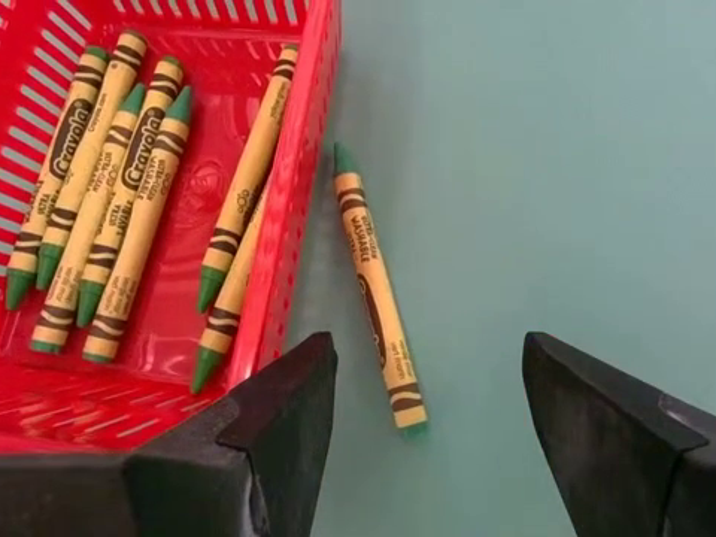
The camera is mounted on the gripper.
The distance from the camera to point (x=206, y=378) is 165 millimeters.
The 3D distance between point (x=100, y=282) and point (x=206, y=378) comes to 54 millimeters.
Judging by eye, point (x=18, y=305) is 189 millimeters from the camera.
Point (x=425, y=58) sits 199 millimeters from the camera.
Of point (x=100, y=282) and point (x=379, y=476), the more remote from the camera is point (x=100, y=282).
The depth of point (x=126, y=358) is 177 millimeters.
